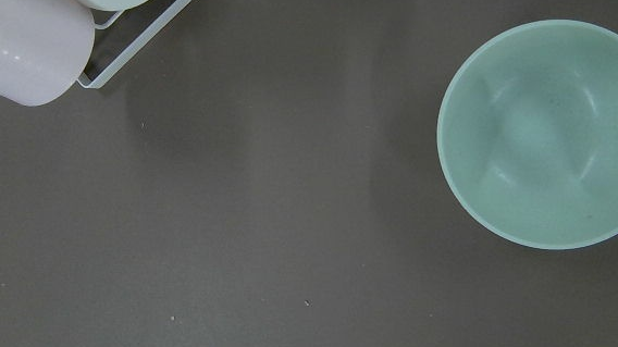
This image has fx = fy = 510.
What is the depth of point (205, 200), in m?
0.395
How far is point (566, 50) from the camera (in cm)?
32.0
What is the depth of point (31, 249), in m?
0.421
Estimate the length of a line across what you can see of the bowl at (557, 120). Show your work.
Physical span ≈ 13.7 cm
Edge pixels: (557, 20), (557, 248)
Apparent span = 248 − 20 = 228 px
